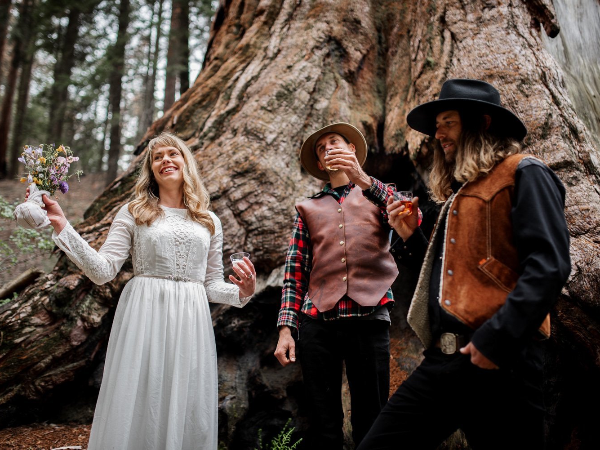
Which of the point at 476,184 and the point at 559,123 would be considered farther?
the point at 559,123

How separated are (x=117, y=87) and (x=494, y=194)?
13.5 meters

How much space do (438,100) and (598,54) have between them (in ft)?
14.6

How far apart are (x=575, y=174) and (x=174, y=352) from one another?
3148mm

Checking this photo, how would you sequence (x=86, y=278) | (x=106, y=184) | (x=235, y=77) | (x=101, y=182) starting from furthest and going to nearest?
(x=101, y=182) → (x=106, y=184) → (x=235, y=77) → (x=86, y=278)

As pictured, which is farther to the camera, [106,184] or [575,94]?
[106,184]

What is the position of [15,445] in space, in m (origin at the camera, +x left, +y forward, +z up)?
(2.29, 3.56, -1.77)

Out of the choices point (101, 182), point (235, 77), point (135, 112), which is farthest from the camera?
point (135, 112)

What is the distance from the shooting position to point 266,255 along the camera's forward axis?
4306 mm

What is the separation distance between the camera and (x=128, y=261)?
409cm

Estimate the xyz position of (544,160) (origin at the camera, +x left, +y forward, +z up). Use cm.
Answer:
(-188, 343, 50)

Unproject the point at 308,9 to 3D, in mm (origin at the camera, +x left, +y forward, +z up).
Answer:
(-106, 5583, 2704)

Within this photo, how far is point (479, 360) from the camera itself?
67.8 inches

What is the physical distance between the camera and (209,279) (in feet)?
10.8

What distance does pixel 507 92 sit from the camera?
12.6ft

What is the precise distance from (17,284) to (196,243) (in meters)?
2.50

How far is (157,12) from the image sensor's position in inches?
539

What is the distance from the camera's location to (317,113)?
16.2 ft

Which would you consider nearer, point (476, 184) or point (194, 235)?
point (476, 184)

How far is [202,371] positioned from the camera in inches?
112

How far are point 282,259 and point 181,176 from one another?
144cm

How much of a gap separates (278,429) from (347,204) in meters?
2.26

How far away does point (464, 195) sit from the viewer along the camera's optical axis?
6.97 ft
